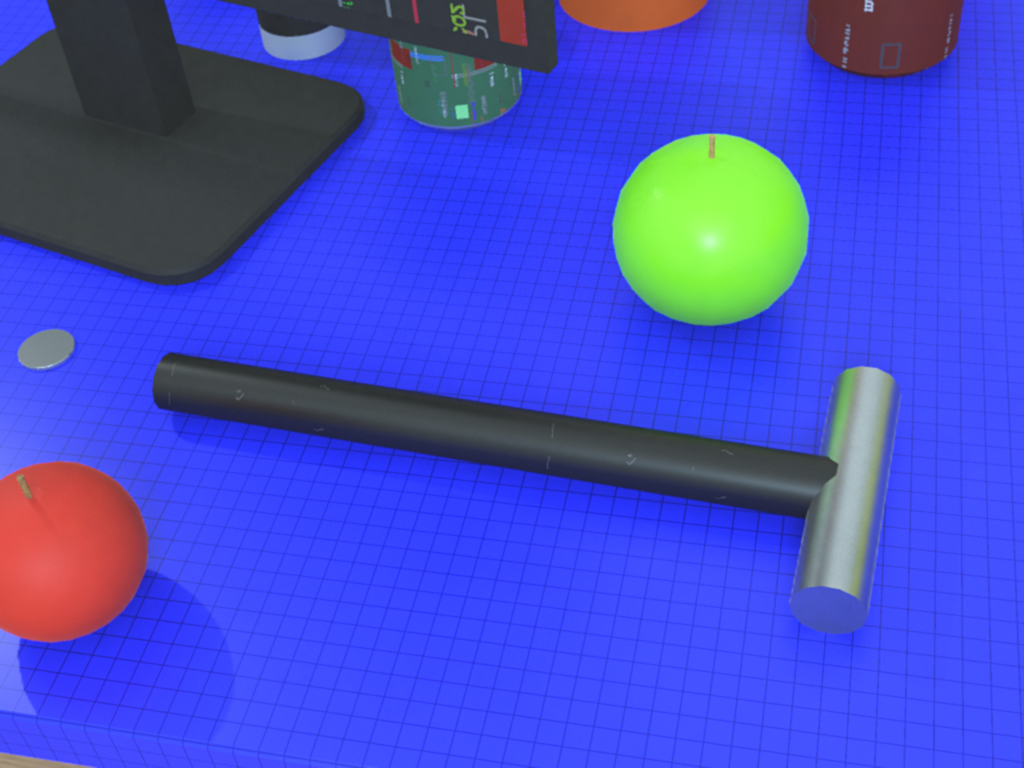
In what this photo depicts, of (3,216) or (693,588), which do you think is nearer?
(693,588)

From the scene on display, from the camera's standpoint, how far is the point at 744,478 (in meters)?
0.533

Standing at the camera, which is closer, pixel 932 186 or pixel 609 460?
pixel 609 460

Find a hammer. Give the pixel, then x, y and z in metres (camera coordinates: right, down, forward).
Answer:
[605, 456], at (0.036, 0.028, 0.547)

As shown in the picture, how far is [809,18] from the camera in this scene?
29.84 inches

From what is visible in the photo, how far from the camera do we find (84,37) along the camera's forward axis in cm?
72.3

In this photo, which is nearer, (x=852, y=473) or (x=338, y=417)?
(x=852, y=473)

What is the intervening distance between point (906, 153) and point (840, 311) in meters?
0.122

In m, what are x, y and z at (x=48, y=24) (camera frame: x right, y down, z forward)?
(-0.277, -0.215, 0.858)

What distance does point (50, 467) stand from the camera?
51.6 cm

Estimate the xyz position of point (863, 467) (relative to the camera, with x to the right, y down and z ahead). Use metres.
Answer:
(0.129, 0.031, 0.527)

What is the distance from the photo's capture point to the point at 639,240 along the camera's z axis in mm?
587

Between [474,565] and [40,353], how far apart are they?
23.7 cm

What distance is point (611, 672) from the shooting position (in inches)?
19.82

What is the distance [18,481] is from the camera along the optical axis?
495mm

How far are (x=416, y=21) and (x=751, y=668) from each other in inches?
11.57

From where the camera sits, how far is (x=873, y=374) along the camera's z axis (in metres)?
0.560

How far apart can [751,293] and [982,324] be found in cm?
10.7
